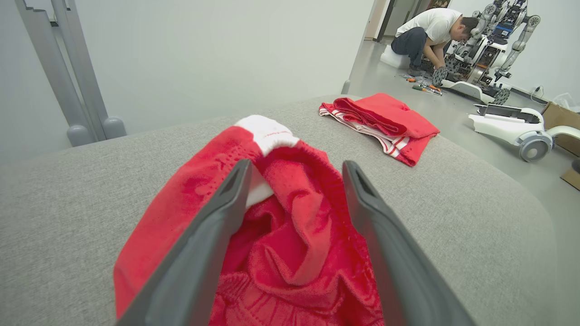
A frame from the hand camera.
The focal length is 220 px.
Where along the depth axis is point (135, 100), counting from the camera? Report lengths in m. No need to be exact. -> Around 0.52 m
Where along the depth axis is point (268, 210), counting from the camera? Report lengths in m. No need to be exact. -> Around 0.13 m
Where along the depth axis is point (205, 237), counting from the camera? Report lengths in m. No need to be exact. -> Around 0.07 m
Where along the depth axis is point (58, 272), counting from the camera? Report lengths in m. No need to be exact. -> Around 0.15 m
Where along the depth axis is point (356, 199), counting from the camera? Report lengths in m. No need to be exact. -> Around 0.08 m
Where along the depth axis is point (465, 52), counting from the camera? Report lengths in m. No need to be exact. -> Around 2.28 m
